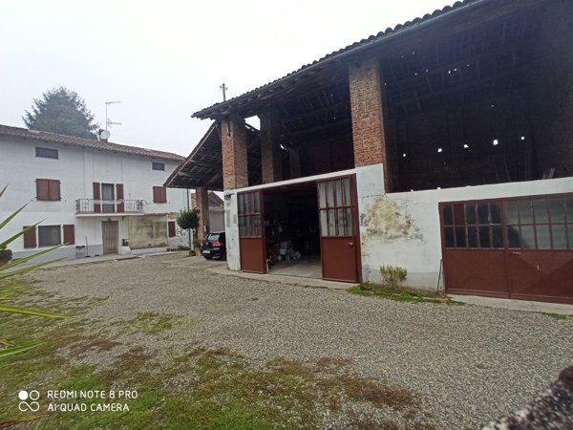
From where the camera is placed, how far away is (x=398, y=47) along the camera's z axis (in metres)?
6.57

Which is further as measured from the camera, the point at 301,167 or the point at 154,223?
the point at 154,223

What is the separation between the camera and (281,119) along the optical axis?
38.7ft

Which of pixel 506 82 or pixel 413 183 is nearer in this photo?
pixel 506 82

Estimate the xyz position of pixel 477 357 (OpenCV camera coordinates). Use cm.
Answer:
(241, 180, 336)

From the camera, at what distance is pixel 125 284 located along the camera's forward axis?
357 inches

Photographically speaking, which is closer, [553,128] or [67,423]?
[67,423]

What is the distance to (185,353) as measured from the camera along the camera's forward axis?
3.87 m

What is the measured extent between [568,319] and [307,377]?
4.50 m

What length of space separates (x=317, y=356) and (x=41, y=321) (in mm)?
6097

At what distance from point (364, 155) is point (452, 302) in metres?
4.01

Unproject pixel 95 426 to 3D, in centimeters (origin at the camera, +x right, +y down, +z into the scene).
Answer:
(-178, 198, 250)

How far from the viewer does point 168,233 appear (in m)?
22.9

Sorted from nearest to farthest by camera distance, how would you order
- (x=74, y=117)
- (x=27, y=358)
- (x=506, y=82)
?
(x=27, y=358) < (x=506, y=82) < (x=74, y=117)

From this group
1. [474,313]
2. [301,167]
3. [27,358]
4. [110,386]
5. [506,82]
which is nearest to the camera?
[110,386]

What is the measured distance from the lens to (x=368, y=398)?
2.69 m

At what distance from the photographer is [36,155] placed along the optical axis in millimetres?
17328

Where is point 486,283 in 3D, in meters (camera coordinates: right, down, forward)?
(4.27, 1.46, 5.69)

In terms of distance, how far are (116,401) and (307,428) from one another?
2077 millimetres

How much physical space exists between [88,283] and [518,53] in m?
15.7

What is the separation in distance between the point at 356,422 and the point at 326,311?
2.94m

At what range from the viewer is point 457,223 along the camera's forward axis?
19.6 feet

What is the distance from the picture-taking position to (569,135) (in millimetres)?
6215
